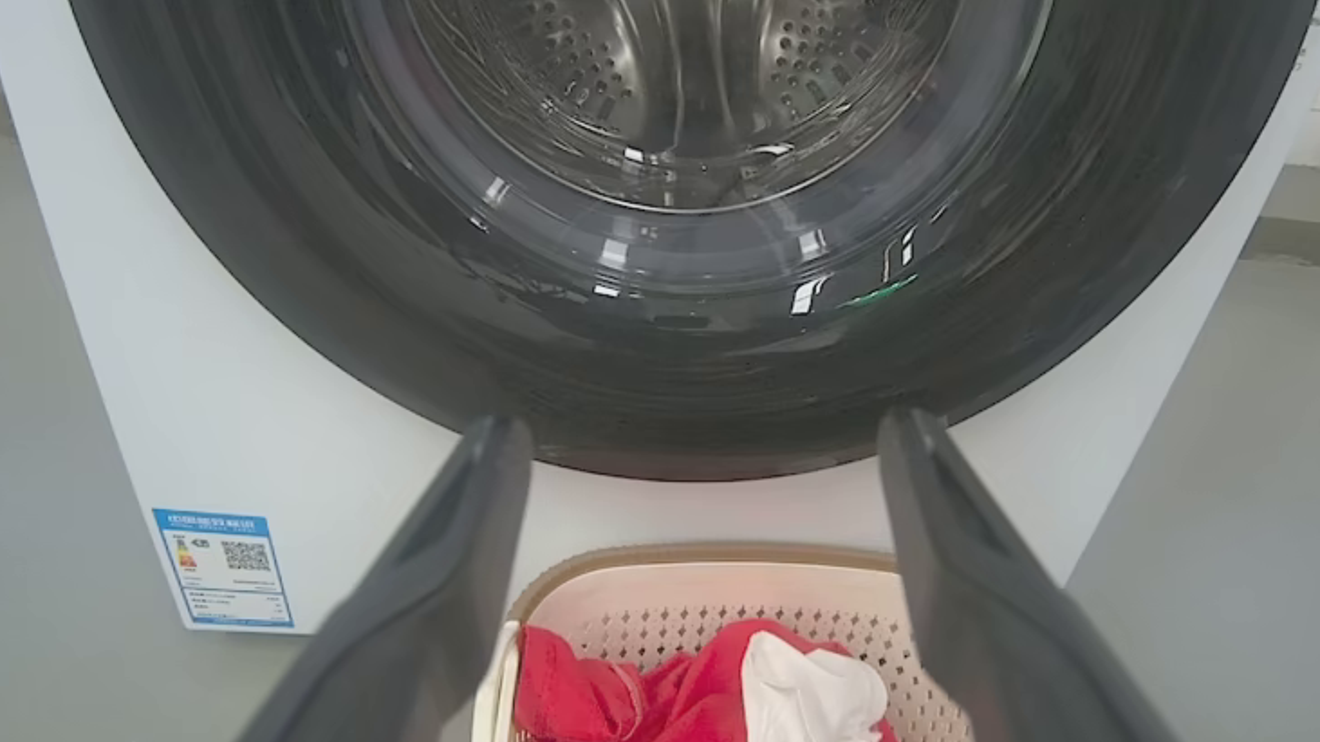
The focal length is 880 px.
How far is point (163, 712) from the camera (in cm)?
57.9
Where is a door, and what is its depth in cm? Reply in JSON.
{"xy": [177, 114], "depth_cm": 36.0}
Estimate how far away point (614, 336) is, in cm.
44.1
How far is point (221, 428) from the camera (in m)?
0.498
